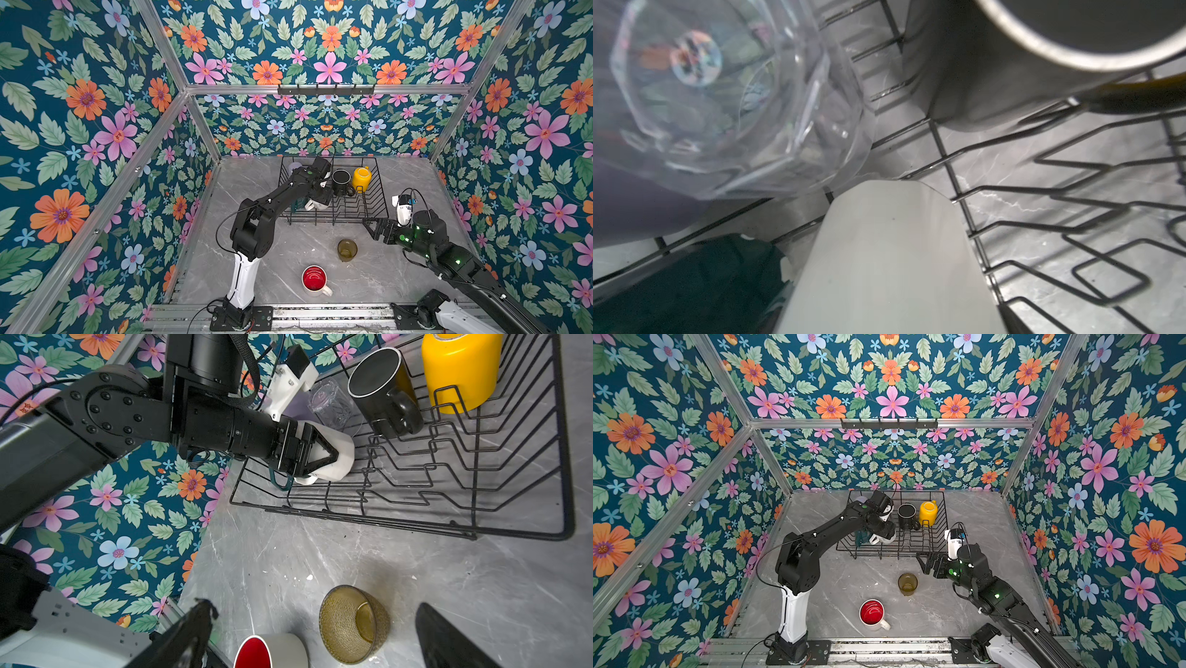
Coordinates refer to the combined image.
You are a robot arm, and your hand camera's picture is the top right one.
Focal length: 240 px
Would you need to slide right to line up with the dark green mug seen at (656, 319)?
no

